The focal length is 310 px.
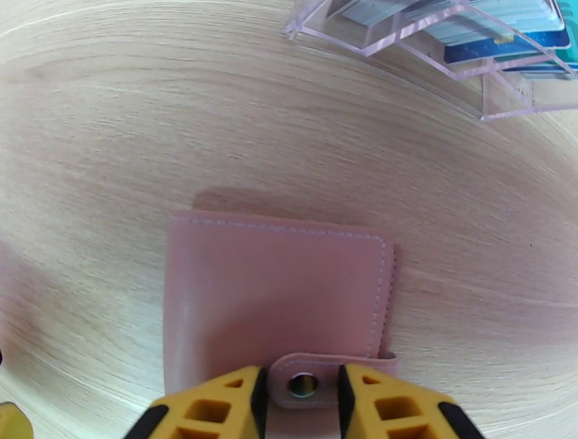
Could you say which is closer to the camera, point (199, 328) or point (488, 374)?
point (199, 328)

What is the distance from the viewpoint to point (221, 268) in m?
0.089

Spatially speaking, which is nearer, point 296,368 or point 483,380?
point 296,368

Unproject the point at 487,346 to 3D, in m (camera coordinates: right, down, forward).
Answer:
(0.089, 0.056, 0.113)

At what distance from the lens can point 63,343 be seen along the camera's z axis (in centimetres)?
9.4

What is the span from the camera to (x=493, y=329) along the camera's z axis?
11.3 cm

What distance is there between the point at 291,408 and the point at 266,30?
0.461 ft

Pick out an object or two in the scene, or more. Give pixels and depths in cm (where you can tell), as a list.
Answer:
- clear stand (318, 24)
- wooden counter (108, 107): 9.6 cm

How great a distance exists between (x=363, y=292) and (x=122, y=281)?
8.6 cm

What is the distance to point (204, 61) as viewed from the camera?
10.0 cm

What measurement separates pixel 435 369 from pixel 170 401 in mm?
105

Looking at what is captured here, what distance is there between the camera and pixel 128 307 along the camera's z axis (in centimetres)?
9.8

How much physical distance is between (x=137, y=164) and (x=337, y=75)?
0.082 metres

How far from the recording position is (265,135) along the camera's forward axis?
102 mm

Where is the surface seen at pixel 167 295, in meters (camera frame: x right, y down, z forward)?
(-0.042, 0.022, 0.090)

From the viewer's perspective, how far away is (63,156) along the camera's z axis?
9.4 centimetres

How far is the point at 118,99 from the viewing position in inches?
3.80
